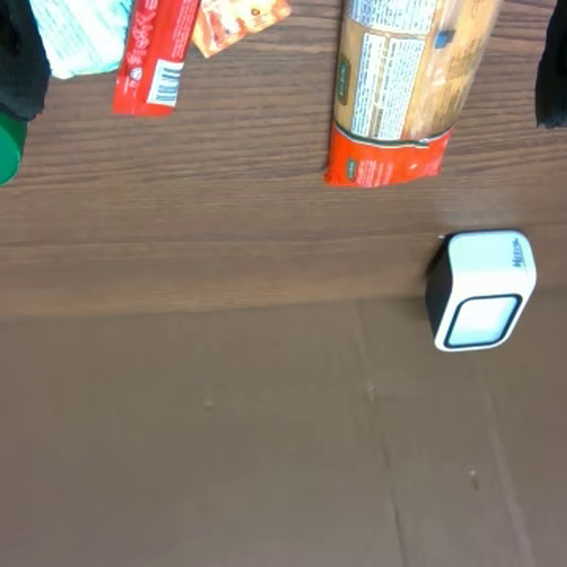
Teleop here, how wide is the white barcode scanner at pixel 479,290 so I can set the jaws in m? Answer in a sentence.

The breadth of the white barcode scanner at pixel 479,290 is about 0.114 metres.

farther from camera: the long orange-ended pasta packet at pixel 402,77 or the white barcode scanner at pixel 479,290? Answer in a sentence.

Ranking the long orange-ended pasta packet at pixel 402,77 and the white barcode scanner at pixel 479,290 by depth, the farther comes out as the white barcode scanner.

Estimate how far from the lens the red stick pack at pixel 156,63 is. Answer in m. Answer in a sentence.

From the lens, the red stick pack at pixel 156,63 is about 0.258 metres away.

